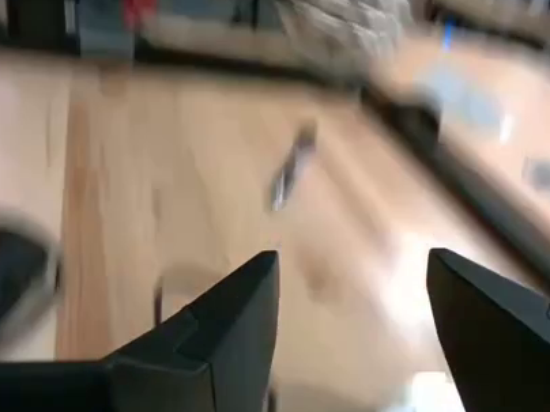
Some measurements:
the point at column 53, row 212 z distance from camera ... 28.5 cm
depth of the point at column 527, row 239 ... 36.6 cm
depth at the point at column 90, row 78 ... 44.1 cm
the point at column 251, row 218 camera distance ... 32.6 cm
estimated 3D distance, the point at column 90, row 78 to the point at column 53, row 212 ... 20.5 cm
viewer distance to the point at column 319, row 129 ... 47.9 cm
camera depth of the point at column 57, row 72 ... 43.5 cm
